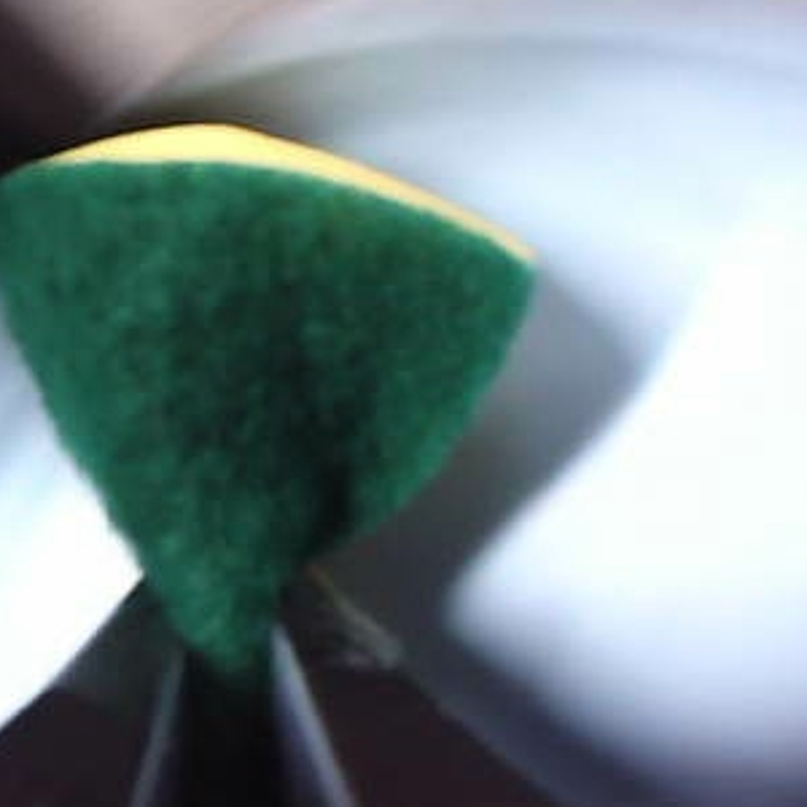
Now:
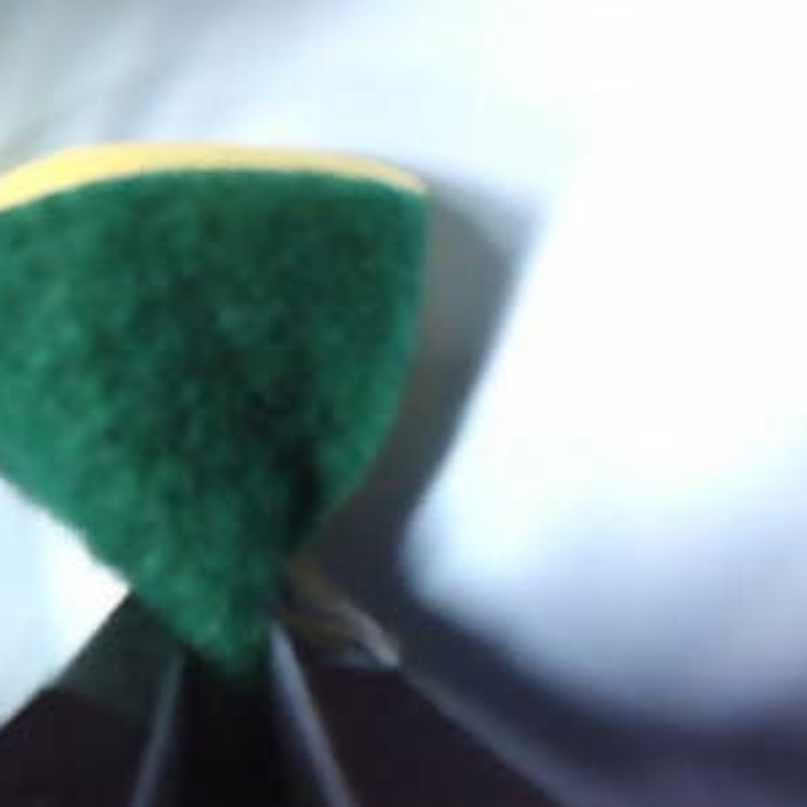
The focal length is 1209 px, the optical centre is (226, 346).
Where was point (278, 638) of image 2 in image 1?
on the gripper
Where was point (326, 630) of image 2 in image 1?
on the gripper
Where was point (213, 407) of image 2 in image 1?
moved
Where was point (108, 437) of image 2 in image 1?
moved
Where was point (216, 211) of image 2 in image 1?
moved
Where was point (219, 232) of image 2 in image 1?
moved
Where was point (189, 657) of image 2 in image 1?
on the gripper
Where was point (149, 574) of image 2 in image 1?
moved
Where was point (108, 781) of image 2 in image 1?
on the gripper
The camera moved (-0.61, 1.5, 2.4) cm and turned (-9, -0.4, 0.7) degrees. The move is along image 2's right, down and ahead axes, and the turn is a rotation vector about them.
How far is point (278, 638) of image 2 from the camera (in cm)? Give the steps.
Match in image 1: it moves with the camera, so can't triangulate
Depth ~ 10.6 cm
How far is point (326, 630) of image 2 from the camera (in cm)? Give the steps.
Match in image 1: it moves with the camera, so can't triangulate
Depth ~ 10.9 cm
